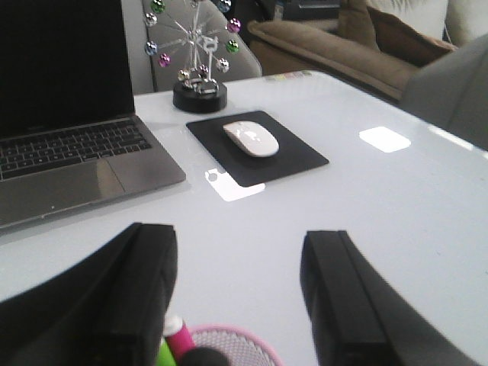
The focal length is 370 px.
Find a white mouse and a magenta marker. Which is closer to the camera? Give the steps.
White mouse: pixel (249, 135), depth: about 59.4 cm
Magenta marker: pixel (178, 338), depth: about 21.7 cm
Compare the depths: 21.7 < 59.4
Closer: magenta marker
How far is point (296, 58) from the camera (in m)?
1.505
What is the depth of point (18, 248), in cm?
40.3
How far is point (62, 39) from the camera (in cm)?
55.1
